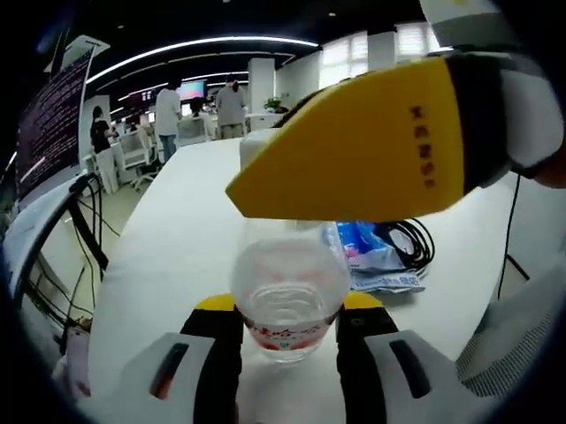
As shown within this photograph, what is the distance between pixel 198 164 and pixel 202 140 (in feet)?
6.85

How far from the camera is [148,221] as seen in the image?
309mm

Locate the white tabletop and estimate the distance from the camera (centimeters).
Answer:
(177, 229), 29.3 centimeters

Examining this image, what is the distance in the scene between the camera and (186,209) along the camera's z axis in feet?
1.14

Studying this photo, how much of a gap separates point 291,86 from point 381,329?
686.8cm

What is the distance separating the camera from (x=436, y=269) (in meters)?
0.21

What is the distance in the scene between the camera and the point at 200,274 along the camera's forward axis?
21.7 centimetres

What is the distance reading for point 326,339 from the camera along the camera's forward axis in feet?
0.49

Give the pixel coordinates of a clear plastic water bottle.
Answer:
(287, 305)

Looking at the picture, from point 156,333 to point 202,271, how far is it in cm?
10.7

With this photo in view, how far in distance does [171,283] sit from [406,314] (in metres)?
0.30

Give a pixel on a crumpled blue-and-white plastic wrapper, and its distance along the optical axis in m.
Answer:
(371, 256), 0.199 m

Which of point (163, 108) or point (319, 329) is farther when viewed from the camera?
point (163, 108)

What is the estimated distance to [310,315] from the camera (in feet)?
0.23

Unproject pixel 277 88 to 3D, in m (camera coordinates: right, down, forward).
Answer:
(-0.434, -4.502, 5.868)

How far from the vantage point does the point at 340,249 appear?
229mm

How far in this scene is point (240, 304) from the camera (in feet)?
0.25

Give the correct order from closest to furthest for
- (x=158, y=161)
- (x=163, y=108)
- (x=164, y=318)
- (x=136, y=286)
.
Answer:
(x=164, y=318)
(x=136, y=286)
(x=163, y=108)
(x=158, y=161)

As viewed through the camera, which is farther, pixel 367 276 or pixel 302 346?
pixel 367 276

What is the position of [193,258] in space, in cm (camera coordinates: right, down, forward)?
(-13.8, 6.9, 23.9)
